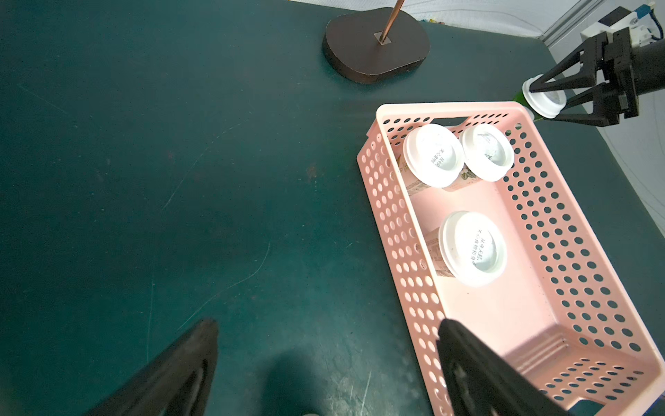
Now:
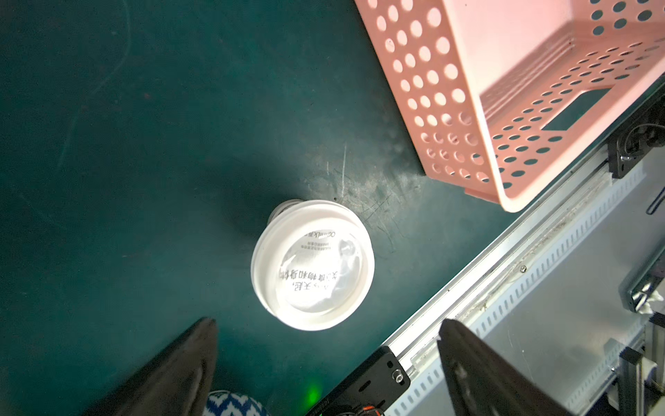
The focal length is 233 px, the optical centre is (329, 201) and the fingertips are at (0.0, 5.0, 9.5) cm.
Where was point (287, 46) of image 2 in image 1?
[345, 290]
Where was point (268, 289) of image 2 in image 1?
out of view
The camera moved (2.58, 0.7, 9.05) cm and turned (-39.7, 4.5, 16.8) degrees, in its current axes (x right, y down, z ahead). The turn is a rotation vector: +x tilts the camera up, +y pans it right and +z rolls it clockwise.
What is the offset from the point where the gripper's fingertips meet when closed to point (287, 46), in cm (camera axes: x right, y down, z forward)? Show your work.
Same point in image 1: (345, 290)
Lens distortion: small, but non-square pixels can throw off triangulation
Depth by eye ≈ 16.9 cm
Right of the camera ≈ -3.0 cm
Down from the camera ≈ -10.5 cm
Offset = (right, down, depth) - fingertips = (-3.0, -10.5, 16.9) - (0.0, 5.0, 9.5) = (-3.0, -15.5, 7.4) cm
Between the fingers? no
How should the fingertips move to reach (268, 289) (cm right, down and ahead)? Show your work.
Same point in image 1: out of view, so can't triangulate
Depth by eye ≈ 12.0 cm
Right of the camera ≈ -3.1 cm
Down from the camera ≈ 4.2 cm
Offset = (right, down, depth) - fingertips = (-3.1, 4.2, 12.0) - (0.0, 5.0, 9.5) = (-3.1, -0.8, 2.5) cm
Between the fingers? no
